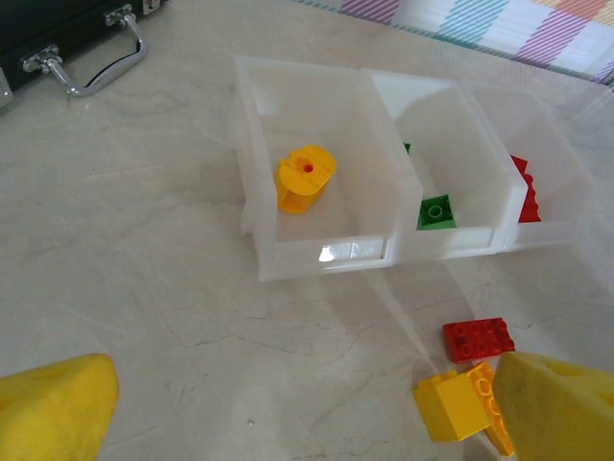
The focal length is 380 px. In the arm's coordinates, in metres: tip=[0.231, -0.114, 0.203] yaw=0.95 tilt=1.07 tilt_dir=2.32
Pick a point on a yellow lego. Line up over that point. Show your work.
Yellow lego: pixel (448, 402)
Spot straight below the gripper: (207, 437)
Error right in the image ≈ 0.164 m
Error up in the image ≈ 0.022 m
Image right, in the arm's axes = (cos(yaw), sin(yaw)) = (cos(0.95), sin(0.95)) = (0.582, 0.813)
Image up, in the arm's axes = (-sin(yaw), cos(yaw)) = (-0.813, 0.582)
Move = error right × image right + error up × image up = 0.164 × (0.582, 0.813) + 0.022 × (-0.813, 0.582) = (0.078, 0.146) m
Goal = tip + move = (0.231, -0.114) + (0.078, 0.146) = (0.309, 0.032) m
Distance to move = √(0.078² + 0.146²) = 0.166 m
Lined up already (within 0.02 m)? 0.166 ≥ 0.02, so no
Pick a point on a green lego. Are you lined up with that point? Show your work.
Green lego: pixel (436, 210)
Spot straight below the gripper: (207, 437)
Error right in the image ≈ 0.197 m
Error up in the image ≈ 0.202 m
Image right, in the arm's axes = (cos(yaw), sin(yaw)) = (cos(0.95), sin(0.95)) = (0.582, 0.813)
Image up, in the arm's axes = (-sin(yaw), cos(yaw)) = (-0.813, 0.582)
Move = error right × image right + error up × image up = 0.197 × (0.582, 0.813) + 0.202 × (-0.813, 0.582) = (-0.050, 0.278) m
Goal = tip + move = (0.231, -0.114) + (-0.050, 0.278) = (0.181, 0.164) m
Distance to move = √((-0.050)² + 0.278²) = 0.282 m
Lined up (within 0.02 m)? 0.282 ≥ 0.02, so no
